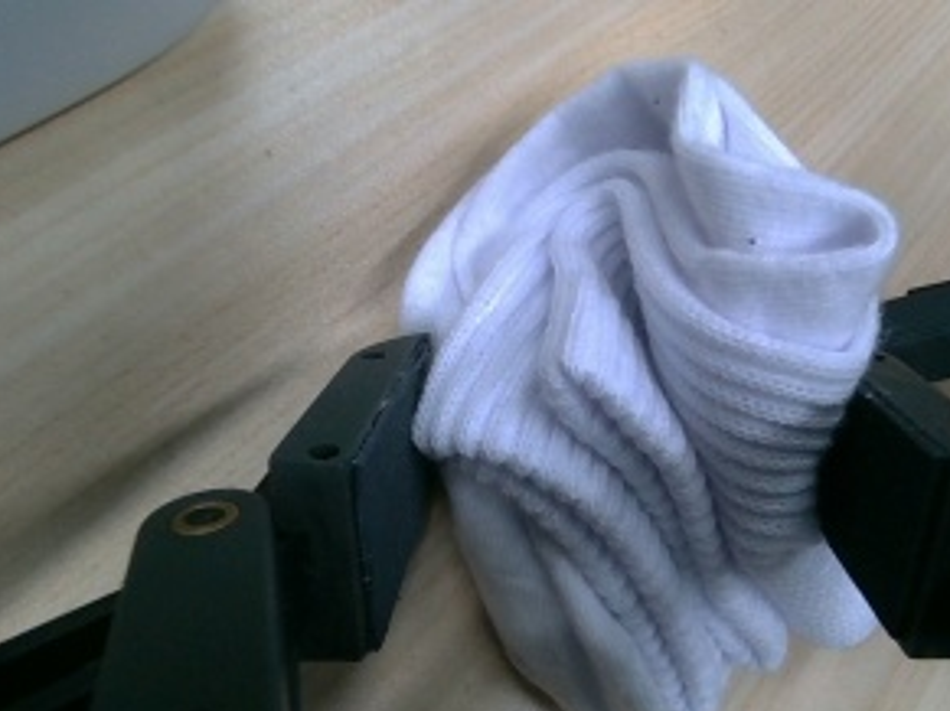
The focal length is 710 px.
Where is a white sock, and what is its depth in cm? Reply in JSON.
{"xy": [661, 425], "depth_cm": 8.6}
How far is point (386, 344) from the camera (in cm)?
9.6
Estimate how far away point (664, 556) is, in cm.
9.4
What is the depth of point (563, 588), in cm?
9.2
